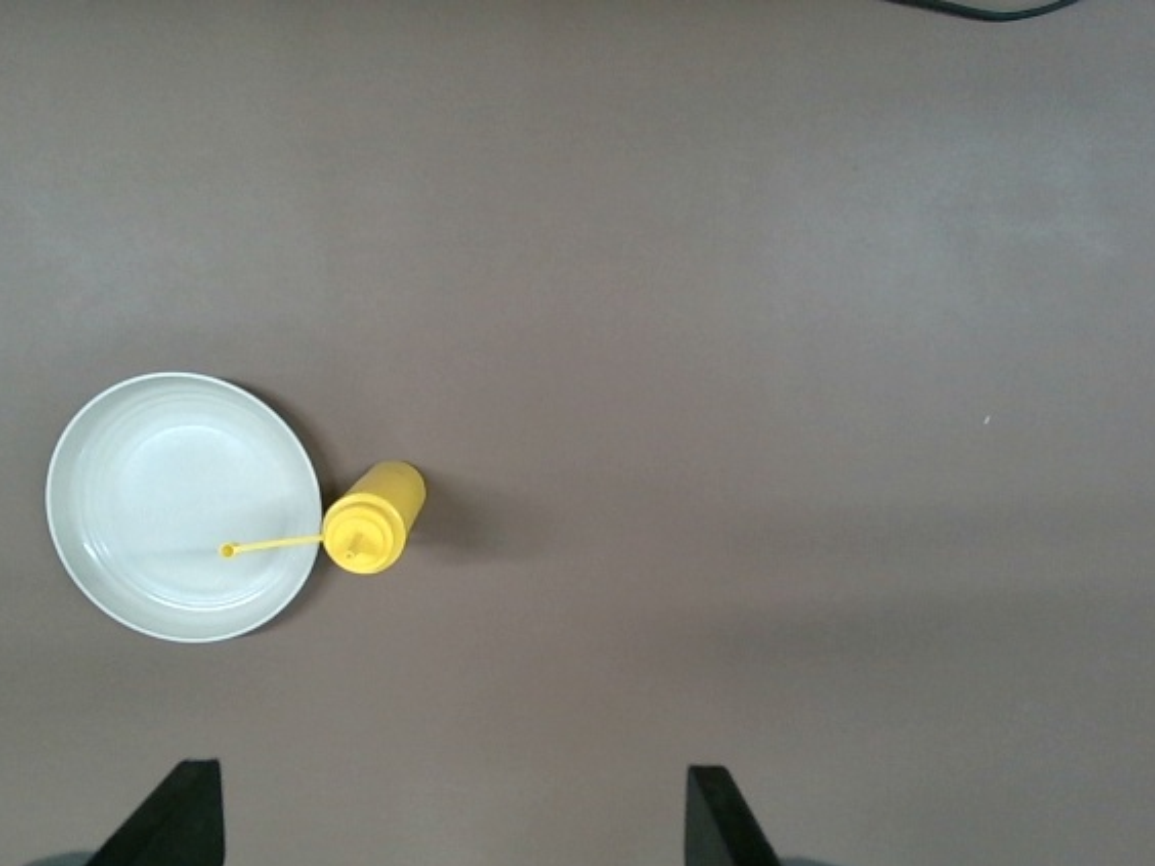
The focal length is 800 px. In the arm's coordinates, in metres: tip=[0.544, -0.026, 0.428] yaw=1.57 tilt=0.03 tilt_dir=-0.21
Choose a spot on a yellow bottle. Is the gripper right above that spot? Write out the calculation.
Yellow bottle: pixel (365, 531)
Where the gripper would land: (495, 491)
Gap right in the image ≈ -0.070 m
Gap up in the image ≈ -0.001 m
Image right, in the arm's axes = (cos(yaw), sin(yaw)) = (cos(1.57), sin(1.57)) = (0.001, 1.000)
Image up, in the arm's axes = (-sin(yaw), cos(yaw)) = (-1.000, 0.001)
Move = gap right · image right + gap up · image up = -0.070 · (0.001, 1.000) + (-0.001) · (-1.000, 0.001) = (0.001, -0.070) m
Target = tip + move = (0.544, -0.026) + (0.001, -0.070) = (0.545, -0.096) m
Length of the move = √(0.001² + (-0.070)²) = 0.070 m
Lined up (within 0.02 m)? 0.070 ≥ 0.02, so no
